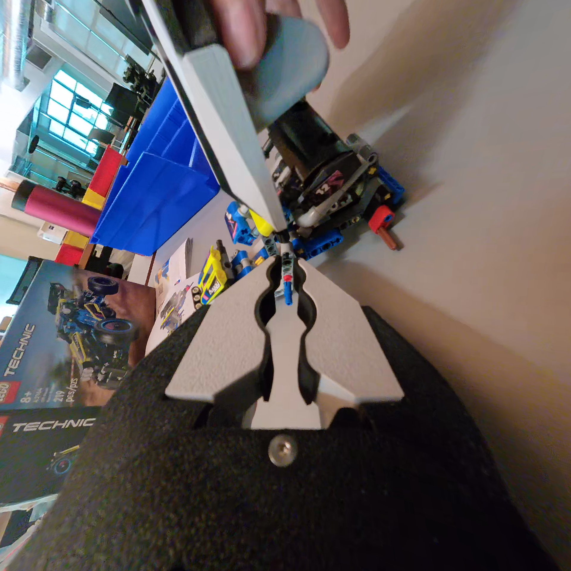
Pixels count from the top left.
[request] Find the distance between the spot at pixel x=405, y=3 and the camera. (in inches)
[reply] 7.9in from the camera.
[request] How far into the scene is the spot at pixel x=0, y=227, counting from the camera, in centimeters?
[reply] About 479.7cm.
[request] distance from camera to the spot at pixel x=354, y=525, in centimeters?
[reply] About 4.1cm from the camera.
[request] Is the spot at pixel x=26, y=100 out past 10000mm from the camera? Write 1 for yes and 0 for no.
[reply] 0
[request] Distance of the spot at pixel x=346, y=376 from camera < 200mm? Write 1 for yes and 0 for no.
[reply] 1
